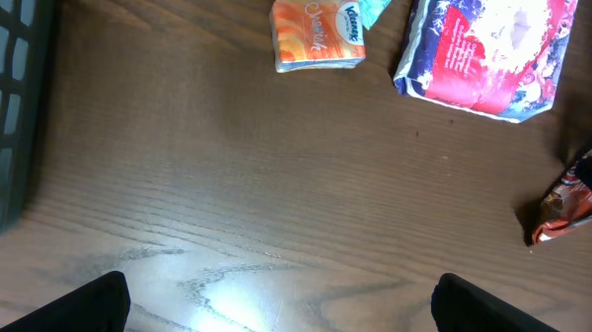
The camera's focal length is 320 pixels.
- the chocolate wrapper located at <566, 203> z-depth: 31.9 cm
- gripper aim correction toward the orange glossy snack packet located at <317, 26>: 3.1 cm right, 6.9 cm up
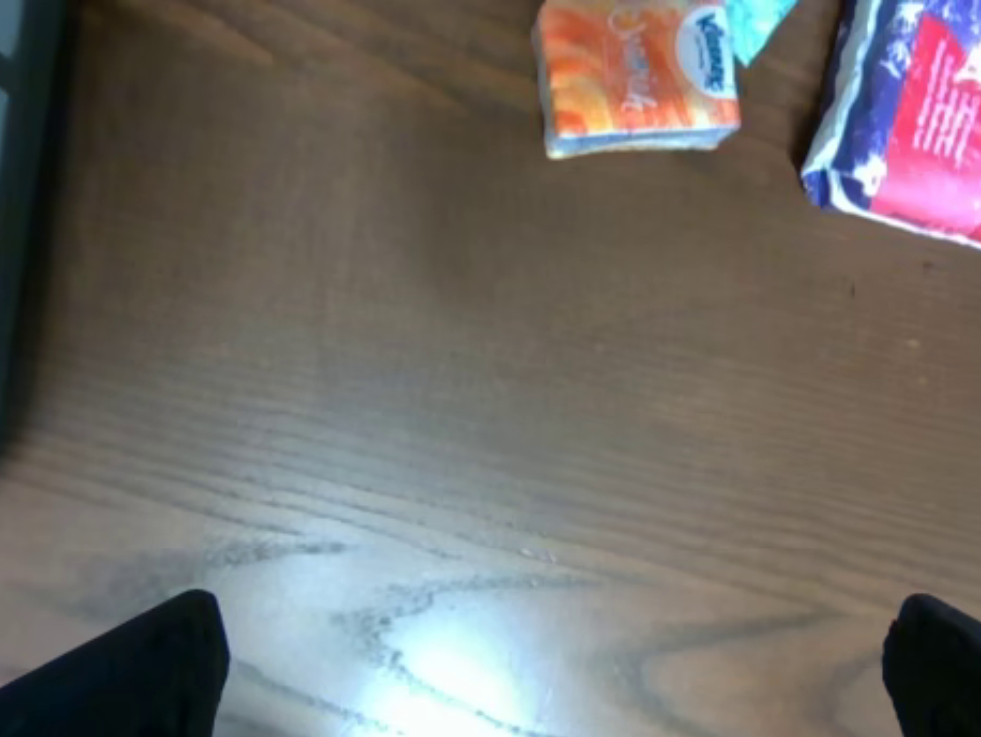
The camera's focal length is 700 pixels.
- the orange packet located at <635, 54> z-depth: 25.0 cm
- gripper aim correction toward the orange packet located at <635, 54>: 3.1 cm right, 7.0 cm up
